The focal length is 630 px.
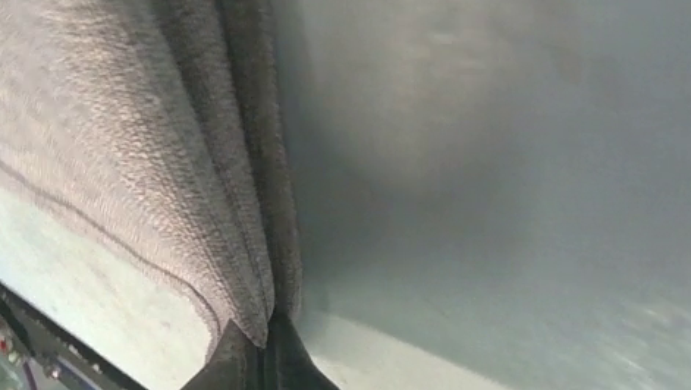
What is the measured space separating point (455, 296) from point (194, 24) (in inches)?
2.50

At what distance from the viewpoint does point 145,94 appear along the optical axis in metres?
0.108

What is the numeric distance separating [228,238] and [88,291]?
0.611 feet

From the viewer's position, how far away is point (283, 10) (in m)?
0.096

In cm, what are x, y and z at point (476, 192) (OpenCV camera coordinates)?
(1.8, 0.0, 9.4)

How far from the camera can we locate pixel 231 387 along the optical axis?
93 mm

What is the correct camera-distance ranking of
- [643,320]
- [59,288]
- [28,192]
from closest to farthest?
[643,320] < [28,192] < [59,288]

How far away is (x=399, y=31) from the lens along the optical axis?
3.36 inches

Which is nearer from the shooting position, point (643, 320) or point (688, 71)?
point (688, 71)

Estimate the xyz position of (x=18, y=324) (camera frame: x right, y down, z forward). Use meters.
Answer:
(-0.263, 0.104, 0.474)

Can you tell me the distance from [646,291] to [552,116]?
0.090 ft

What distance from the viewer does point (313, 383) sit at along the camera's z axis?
9.6cm

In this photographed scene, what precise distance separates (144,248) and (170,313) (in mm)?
42

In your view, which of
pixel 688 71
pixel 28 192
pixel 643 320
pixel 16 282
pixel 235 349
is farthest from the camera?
pixel 16 282

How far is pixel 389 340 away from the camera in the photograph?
0.135 metres

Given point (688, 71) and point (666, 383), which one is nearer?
point (688, 71)

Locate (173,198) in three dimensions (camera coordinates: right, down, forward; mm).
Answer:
(-33, 1, 120)

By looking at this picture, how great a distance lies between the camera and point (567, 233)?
89 millimetres

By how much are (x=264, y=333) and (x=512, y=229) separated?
0.180 ft

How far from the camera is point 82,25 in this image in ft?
0.344

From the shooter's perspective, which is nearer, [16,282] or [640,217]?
[640,217]

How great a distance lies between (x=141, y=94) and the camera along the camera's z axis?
0.356ft

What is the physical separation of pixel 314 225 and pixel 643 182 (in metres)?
0.064
